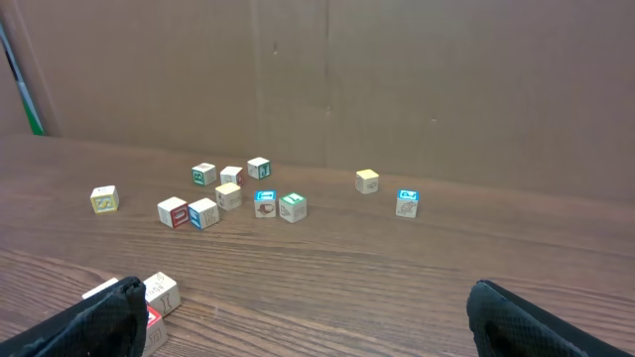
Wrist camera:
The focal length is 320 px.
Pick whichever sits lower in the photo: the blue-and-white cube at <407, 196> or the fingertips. In the photo, the fingertips appear lower than the blue-and-white cube at <407, 196>.
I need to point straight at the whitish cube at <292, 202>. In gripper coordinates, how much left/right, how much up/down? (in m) Shift 0.034 metres to the left and 0.152 metres down.
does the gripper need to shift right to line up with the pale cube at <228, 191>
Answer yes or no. no
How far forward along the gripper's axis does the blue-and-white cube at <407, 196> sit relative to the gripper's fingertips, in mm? Something like 344 millimetres.
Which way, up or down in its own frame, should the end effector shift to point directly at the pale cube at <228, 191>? In gripper coordinates, the vertical direction toward the pale cube at <228, 191> is down.
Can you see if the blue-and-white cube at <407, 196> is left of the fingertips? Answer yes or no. no
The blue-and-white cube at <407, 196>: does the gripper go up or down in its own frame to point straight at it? Go down.
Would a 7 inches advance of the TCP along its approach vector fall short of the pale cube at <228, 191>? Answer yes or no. yes
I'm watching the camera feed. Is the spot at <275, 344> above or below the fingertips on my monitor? The spot at <275, 344> appears below the fingertips in the shot.
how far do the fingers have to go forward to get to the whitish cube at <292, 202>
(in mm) 330 millimetres from the fingertips.
